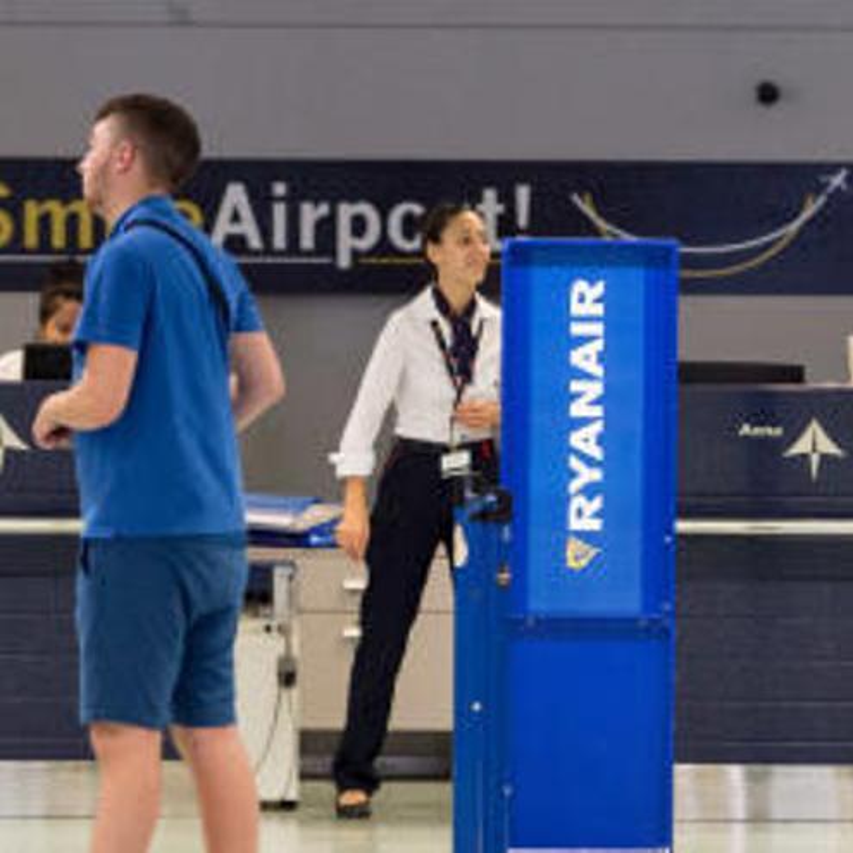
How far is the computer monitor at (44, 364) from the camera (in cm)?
1500.0
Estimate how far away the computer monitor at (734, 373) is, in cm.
1498.4
